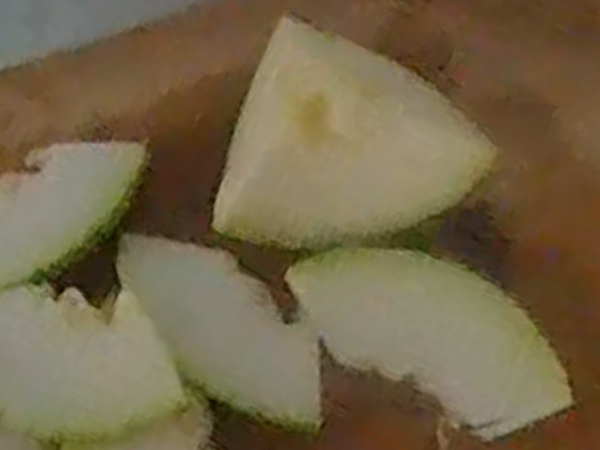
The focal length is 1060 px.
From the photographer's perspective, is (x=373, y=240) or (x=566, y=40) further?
(x=566, y=40)

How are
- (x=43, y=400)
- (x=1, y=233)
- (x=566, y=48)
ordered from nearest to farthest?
(x=43, y=400) < (x=1, y=233) < (x=566, y=48)

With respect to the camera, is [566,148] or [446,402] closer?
[446,402]

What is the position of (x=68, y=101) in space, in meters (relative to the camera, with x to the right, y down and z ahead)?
(-0.125, -0.066, 0.578)

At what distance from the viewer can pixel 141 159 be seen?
55.0 centimetres

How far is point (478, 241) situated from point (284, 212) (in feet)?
0.343

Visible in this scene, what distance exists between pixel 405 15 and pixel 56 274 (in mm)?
242

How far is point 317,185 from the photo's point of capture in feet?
1.629

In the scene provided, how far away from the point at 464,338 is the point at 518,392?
0.114ft

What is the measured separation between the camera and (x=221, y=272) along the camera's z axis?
0.527 meters

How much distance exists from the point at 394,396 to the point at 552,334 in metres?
0.083

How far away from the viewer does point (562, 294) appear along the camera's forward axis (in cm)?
52.3

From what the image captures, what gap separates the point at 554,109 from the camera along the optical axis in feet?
1.895

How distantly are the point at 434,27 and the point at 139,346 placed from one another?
0.248 metres

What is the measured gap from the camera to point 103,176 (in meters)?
0.542

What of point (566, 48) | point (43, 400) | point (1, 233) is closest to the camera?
point (43, 400)

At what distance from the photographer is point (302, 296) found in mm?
516

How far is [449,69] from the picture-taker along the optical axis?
584mm

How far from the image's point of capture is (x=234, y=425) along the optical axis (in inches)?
18.77

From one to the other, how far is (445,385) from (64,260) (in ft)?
0.630

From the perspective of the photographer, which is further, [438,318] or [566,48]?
[566,48]

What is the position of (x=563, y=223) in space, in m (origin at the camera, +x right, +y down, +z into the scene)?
(0.135, -0.001, 0.545)

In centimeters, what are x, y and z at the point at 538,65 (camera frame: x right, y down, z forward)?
(13.2, -8.8, 58.8)
